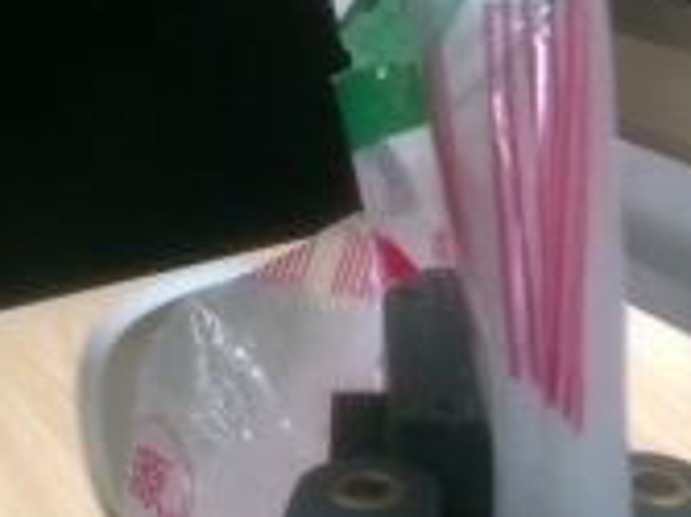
Pixel 655,423 or pixel 167,113, farther from camera?
Pixel 167,113, I'd say.
Estimate the camera's range to pixel 51,196.
Looks like 0.878 meters.
which is nearer, pixel 31,374 or pixel 171,142
The nearer one is pixel 31,374.
